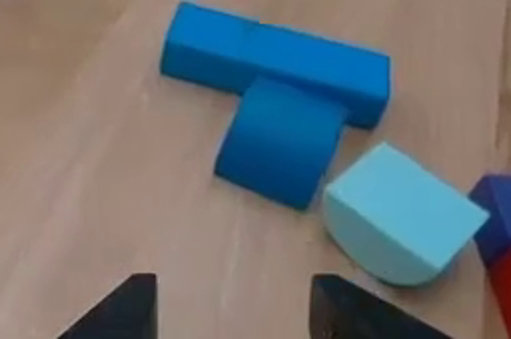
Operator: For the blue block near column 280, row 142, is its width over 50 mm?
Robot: No.
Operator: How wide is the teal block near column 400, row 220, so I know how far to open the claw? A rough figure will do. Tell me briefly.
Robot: roughly 36 mm
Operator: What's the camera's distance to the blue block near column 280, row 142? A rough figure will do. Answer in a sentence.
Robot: The camera is 183 mm from the blue block near column 280, row 142.
